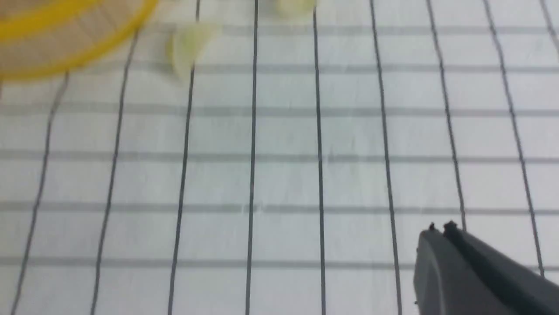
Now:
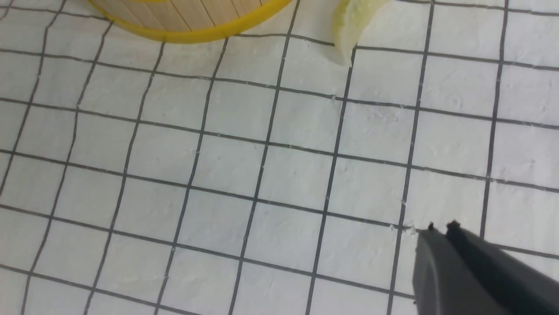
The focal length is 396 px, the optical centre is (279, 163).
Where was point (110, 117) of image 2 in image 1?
out of view
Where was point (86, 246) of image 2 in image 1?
out of view
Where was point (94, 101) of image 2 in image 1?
out of view
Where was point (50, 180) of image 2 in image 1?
out of view
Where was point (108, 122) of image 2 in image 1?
out of view
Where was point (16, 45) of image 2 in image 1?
out of view
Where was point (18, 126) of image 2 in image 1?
out of view
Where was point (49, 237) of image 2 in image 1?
out of view
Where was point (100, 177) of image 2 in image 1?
out of view
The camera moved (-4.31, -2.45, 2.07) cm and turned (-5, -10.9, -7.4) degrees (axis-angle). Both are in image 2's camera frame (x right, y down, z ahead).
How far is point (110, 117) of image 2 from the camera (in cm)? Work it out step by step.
Same point in image 1: out of view, so can't triangulate
Depth by eye ≈ 30.2 cm
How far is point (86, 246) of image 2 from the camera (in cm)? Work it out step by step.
Same point in image 1: out of view, so can't triangulate
Depth by eye ≈ 28.4 cm
